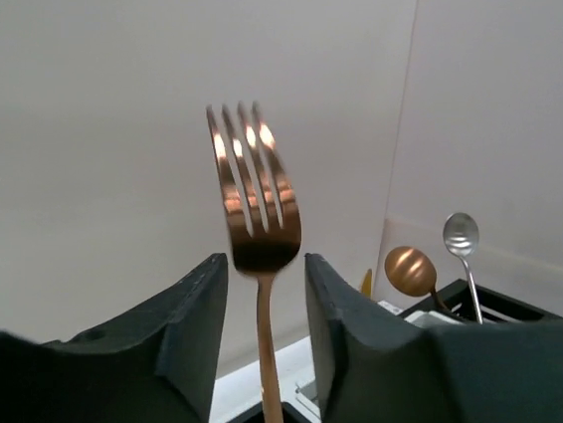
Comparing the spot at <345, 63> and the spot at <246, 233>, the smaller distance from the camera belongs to the spot at <246, 233>.
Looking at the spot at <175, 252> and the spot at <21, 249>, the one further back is the spot at <175, 252>.
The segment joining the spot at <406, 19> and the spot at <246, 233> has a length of 0.504 metres.
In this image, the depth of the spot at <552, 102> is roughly 0.437 metres.
